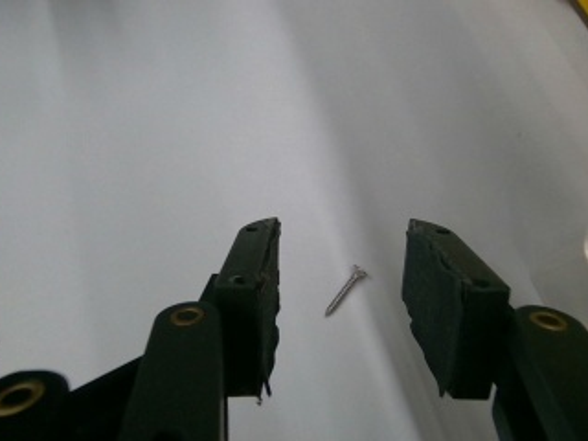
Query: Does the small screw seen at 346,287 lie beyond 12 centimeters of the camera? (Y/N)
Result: Y
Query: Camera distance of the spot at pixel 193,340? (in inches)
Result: approximately 2.4 inches
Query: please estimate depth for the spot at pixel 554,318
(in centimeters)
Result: approximately 6.5 centimeters
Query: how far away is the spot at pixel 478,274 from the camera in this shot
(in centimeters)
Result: approximately 7.2 centimeters
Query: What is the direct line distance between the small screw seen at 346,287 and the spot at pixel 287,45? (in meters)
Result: approximately 0.129 meters
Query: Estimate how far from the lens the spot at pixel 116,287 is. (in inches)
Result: approximately 7.4 inches
